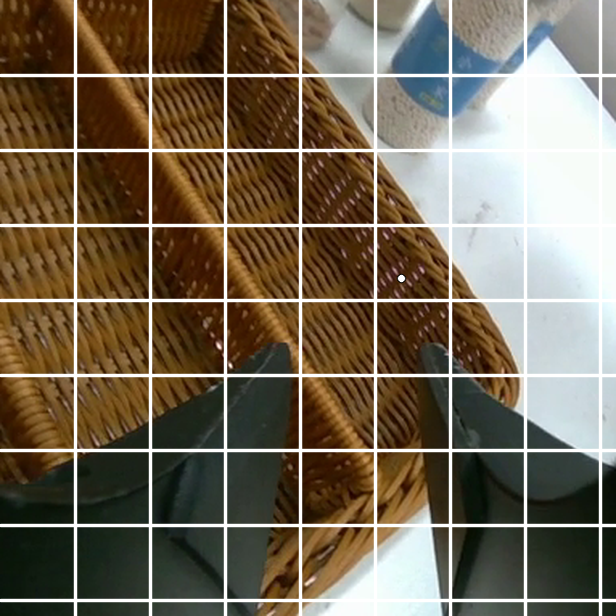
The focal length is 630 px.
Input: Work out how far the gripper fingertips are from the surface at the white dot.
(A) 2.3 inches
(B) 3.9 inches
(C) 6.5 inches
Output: C
